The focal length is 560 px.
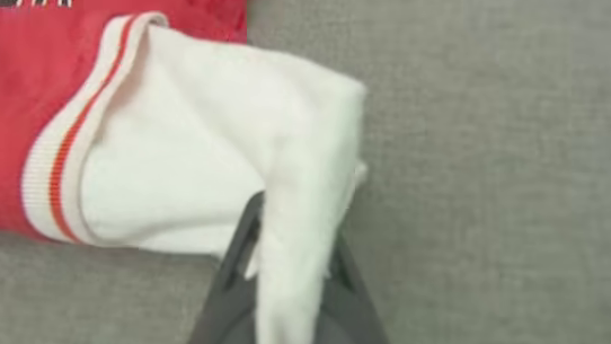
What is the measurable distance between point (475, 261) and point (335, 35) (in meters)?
0.099

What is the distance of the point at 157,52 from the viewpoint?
133mm

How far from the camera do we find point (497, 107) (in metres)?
0.175

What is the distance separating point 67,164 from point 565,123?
0.143 meters

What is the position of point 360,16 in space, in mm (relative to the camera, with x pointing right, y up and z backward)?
(20, 59, -208)

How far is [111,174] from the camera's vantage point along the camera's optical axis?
0.129 meters

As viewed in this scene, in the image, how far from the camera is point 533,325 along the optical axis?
0.447 feet

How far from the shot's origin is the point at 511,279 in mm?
143

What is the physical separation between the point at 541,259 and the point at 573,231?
0.041 ft

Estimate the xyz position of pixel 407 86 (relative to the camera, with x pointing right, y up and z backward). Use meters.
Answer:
(0.034, 0.029, -0.184)

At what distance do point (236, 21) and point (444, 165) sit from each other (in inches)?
3.89

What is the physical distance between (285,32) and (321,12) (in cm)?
1.7

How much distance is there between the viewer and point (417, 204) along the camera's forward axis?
158mm

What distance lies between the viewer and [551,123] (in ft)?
0.558

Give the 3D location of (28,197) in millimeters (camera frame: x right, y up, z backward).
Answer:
(-70, -6, -135)

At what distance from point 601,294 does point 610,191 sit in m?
0.032

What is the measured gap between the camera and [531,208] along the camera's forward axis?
15.4 centimetres

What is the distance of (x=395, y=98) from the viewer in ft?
0.596
